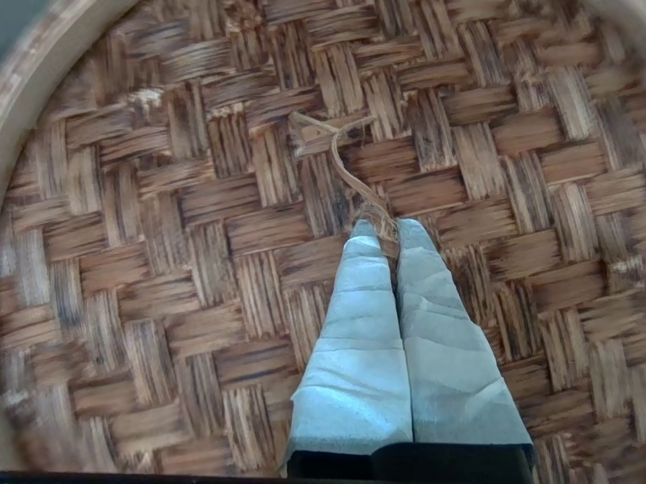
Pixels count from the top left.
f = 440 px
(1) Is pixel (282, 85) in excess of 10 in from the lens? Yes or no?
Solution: No
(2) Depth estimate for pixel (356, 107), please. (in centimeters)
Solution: 17.1
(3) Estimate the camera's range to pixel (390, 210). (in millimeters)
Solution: 162
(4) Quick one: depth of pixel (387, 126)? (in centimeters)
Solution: 16.6
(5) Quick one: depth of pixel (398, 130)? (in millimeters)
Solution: 164
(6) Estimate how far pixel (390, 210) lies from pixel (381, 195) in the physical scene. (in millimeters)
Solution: 6
